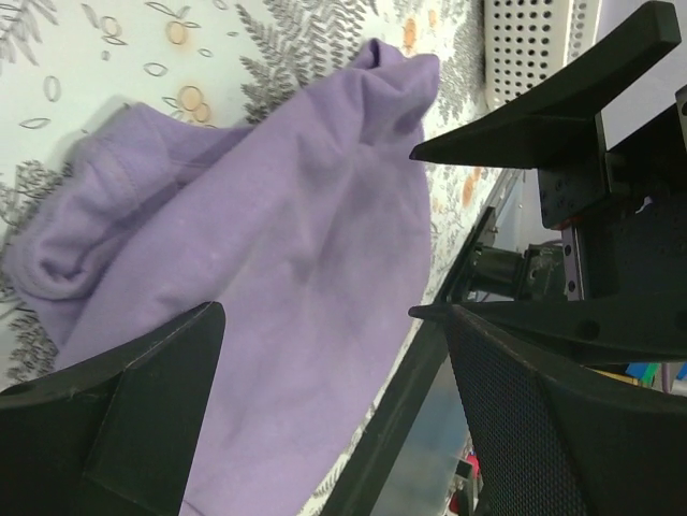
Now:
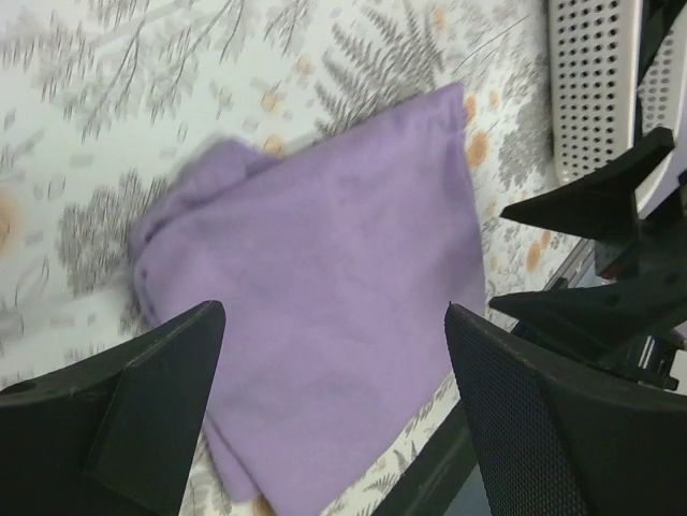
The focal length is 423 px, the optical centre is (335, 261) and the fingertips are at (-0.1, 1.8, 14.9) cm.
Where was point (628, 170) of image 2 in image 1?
[591, 87]
